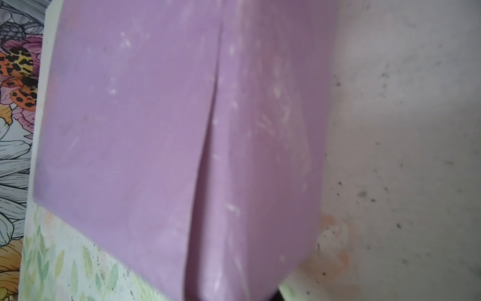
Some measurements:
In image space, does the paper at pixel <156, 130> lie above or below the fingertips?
above

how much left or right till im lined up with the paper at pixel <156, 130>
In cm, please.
2 cm to the left

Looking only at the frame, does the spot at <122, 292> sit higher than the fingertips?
no

